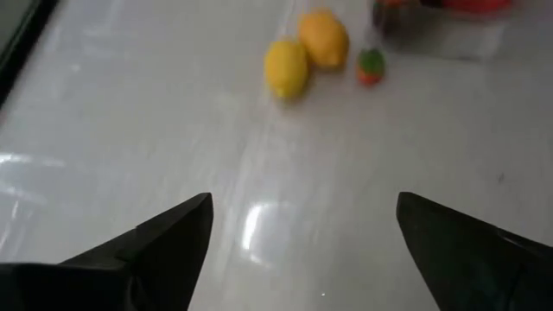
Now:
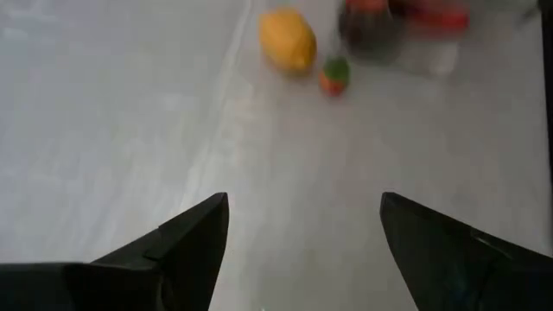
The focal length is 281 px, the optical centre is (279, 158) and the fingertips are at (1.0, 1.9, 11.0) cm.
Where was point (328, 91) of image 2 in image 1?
[365, 84]
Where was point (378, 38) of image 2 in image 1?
[413, 29]
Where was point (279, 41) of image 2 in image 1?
[314, 40]
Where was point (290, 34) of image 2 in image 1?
[324, 34]
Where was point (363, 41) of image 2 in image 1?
[397, 31]
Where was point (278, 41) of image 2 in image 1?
[313, 41]
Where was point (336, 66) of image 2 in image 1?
[370, 58]
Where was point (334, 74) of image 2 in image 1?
[369, 66]
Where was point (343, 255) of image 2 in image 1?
[382, 253]
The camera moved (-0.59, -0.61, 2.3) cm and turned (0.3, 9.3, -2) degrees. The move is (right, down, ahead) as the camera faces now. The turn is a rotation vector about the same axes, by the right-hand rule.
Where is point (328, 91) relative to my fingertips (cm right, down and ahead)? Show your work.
Match in image 1: (365, 84)
Lens distortion: small
Without the rotation = (365, 84) rotated by (-0.3, -9.3, 2) degrees = (319, 90)
Shift in x = 319 - 328 = -9 px, too small to triangulate
Depth by eye ≈ 29.8 cm
Right of the camera = (x - centre x) · depth / focal length = (328 - 279) · 29.8 / 281 = 5.2 cm
Down from the camera = (y - centre y) · depth / focal length = (91 - 158) · 29.8 / 281 = -7.1 cm
From the fingertips = (right, down, depth) - fingertips = (5.2, -7.1, 29.8) - (1.0, 1.9, 11.0) = (4.2, -9.0, 18.8) cm
If I closed now, would that point be between the fingertips? no
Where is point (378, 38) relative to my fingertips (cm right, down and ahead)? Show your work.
Match in image 1: (413, 29)
Lens distortion: small, but the parallax is too slight for a reliable depth
Depth by eye ≈ 29.8 cm
Right of the camera = (x - centre x) · depth / focal length = (378 - 279) · 29.8 / 281 = 10.5 cm
Down from the camera = (y - centre y) · depth / focal length = (38 - 158) · 29.8 / 281 = -12.7 cm
From the fingertips = (right, down, depth) - fingertips = (10.5, -12.7, 29.8) - (1.0, 1.9, 11.0) = (9.5, -14.6, 18.8) cm
If I closed now, would that point be between the fingertips? no
